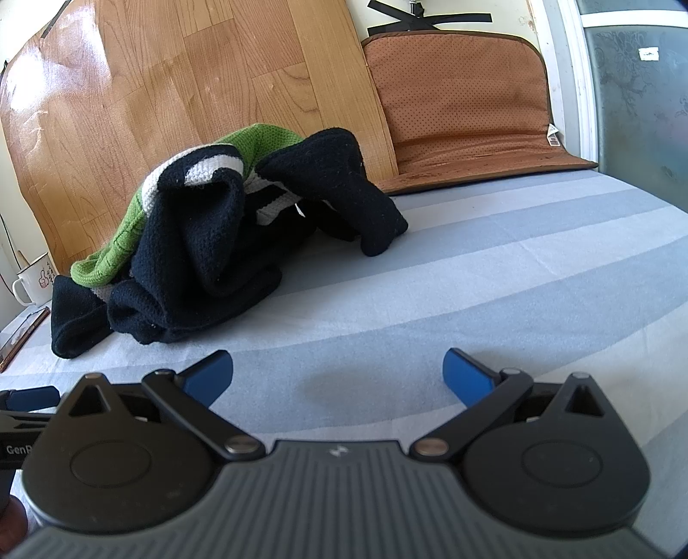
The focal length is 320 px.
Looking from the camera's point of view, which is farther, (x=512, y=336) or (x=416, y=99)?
(x=416, y=99)

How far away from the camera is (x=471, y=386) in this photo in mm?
111

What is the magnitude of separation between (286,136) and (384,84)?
0.207 meters

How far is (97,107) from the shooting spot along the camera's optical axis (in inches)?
12.38

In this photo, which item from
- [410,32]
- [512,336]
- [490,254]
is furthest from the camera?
[410,32]

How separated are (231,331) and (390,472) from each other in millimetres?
193

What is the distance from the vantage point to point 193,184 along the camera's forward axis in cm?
17.7

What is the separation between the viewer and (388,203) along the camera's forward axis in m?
0.254

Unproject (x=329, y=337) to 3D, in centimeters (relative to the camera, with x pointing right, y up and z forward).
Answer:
(-1.1, -3.3, 19.8)

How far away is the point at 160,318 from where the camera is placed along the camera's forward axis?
173mm

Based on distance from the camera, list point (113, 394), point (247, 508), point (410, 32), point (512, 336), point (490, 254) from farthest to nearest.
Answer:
point (410, 32) > point (490, 254) > point (512, 336) > point (113, 394) > point (247, 508)

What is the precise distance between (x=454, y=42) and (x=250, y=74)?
295mm

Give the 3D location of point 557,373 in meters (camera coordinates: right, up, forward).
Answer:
(0.113, -0.048, 0.140)

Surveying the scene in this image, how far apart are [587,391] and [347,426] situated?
0.360ft

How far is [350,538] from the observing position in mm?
36

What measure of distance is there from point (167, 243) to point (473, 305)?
197 mm

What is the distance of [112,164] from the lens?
373mm

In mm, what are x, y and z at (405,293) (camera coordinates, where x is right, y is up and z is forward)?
(40, -7, 219)

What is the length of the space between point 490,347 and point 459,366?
0.057 meters

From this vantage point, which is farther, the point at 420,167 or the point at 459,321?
the point at 420,167

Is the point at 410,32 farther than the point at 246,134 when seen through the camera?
Yes

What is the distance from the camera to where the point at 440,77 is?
1.244ft

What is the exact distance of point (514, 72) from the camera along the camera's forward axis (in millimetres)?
389
